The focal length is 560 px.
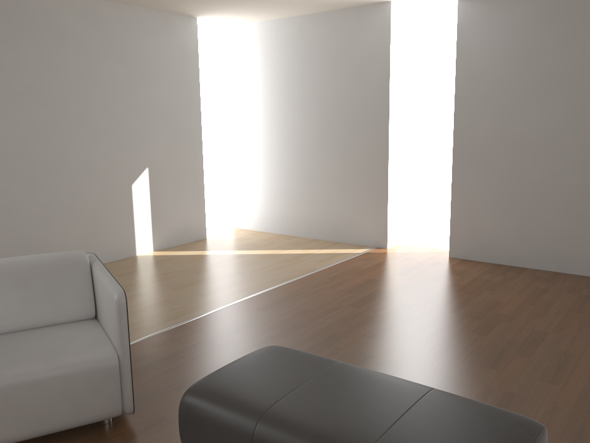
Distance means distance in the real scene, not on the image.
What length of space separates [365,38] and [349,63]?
315mm

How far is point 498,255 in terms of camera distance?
5426 millimetres

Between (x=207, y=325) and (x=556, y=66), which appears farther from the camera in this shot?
(x=556, y=66)

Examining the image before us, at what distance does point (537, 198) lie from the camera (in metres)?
5.14

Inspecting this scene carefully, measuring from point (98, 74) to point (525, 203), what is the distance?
168 inches

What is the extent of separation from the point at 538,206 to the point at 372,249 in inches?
69.2

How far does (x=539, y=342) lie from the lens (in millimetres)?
3536

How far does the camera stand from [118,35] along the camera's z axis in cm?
555

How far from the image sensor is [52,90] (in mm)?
5056

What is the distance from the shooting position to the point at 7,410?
232 centimetres

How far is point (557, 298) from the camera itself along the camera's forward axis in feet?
14.4

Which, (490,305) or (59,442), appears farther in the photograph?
(490,305)

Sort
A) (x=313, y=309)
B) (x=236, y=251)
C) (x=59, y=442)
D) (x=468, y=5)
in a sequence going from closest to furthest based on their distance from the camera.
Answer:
(x=59, y=442), (x=313, y=309), (x=468, y=5), (x=236, y=251)

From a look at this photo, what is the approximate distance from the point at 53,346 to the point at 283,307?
6.41 ft

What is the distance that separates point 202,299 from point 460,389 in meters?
2.24

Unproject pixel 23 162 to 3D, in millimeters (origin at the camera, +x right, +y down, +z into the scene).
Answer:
(-2407, -520, 4900)

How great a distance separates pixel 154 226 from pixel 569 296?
4.15 metres

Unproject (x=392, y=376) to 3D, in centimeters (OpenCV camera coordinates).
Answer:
(41, 65, 234)

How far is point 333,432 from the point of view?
1921 millimetres

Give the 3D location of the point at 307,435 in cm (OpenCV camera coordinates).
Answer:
(4, 74, 193)

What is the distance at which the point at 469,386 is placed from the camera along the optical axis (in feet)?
9.71

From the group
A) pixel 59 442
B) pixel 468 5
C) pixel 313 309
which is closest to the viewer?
pixel 59 442

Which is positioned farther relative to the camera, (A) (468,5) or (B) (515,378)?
(A) (468,5)
